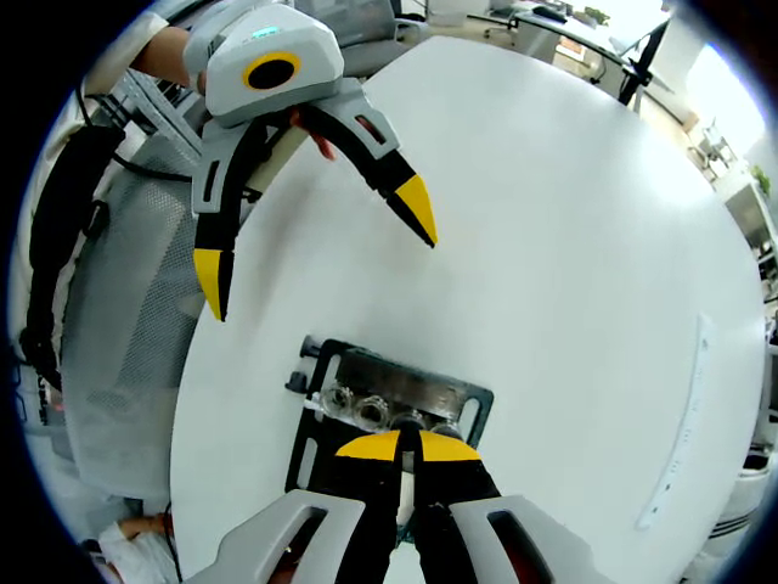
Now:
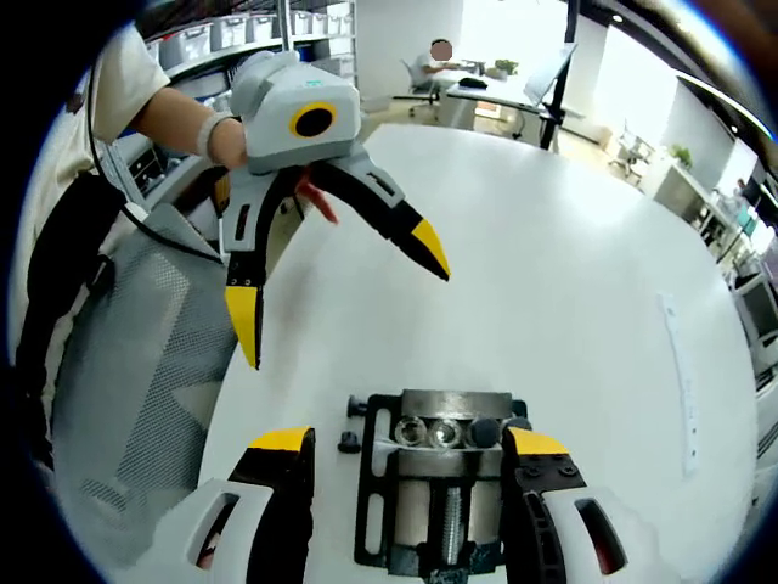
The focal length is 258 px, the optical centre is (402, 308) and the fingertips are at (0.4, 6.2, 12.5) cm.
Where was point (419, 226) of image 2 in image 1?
[407, 184]
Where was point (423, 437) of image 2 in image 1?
[349, 408]
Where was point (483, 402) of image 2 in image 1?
[431, 391]
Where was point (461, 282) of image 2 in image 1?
[462, 242]
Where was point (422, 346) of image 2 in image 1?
[398, 298]
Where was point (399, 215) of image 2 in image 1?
[385, 169]
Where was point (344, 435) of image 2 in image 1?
[293, 375]
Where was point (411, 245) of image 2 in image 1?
[396, 203]
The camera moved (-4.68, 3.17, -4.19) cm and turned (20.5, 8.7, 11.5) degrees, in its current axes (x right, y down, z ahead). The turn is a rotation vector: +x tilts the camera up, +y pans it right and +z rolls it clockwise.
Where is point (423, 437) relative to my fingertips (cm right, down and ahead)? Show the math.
Same point in image 1: (349, 408)
Lens distortion: small
Without the rotation = (349, 408) rotated by (-20.5, -8.7, -11.5) degrees = (326, 563)
Disparity in y = 563 - 437 = 126 px
Pixels from centre = 563 - 308 = 255 px
Depth = (focal length * move down - pixels from centre * move ahead) / disparity = (258 * 3.17 - 255 * (-4.19)) / 126 = (817.86 - (-1068.45)) / 126 = 1886.31 / 126 = 15.0 cm
Right of the camera ~ 1.4 cm
Down from the camera ~ 8.2 cm
From the fingertips = (right, down, depth) - fingertips = (1.4, 8.2, 15.0) - (0.4, 6.2, 12.5) = (1.0, 2.0, 2.5) cm
Between the fingers? no
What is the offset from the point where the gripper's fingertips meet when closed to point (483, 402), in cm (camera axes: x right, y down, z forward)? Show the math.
Same point in image 1: (431, 391)
Lens distortion: small
Without the rotation = (431, 391) rotated by (-20.5, -8.7, -11.5) degrees = (423, 504)
Disparity in y = 504 - 402 = 102 px
Pixels from centre = 504 - 308 = 196 px
Depth = (focal length * move down - pixels from centre * move ahead) / disparity = (258 * 3.17 - 196 * (-4.19)) / 102 = (817.86 - (-821.24)) / 102 = 1639.1 / 102 = 16.1 cm
Right of the camera ~ 5.5 cm
Down from the camera ~ 6.3 cm
From the fingertips = (right, down, depth) - fingertips = (5.5, 6.3, 16.1) - (0.4, 6.2, 12.5) = (5.1, 0.1, 3.6) cm
Between the fingers? no
